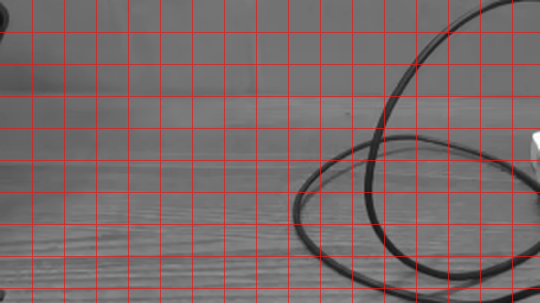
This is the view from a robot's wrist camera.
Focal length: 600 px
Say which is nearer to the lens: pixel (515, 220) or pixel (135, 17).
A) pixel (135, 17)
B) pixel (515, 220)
B

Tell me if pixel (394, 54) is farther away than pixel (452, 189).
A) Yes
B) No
A

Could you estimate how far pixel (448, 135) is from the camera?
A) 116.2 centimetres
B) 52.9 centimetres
B

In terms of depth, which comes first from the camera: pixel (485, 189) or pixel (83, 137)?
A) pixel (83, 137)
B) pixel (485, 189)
B

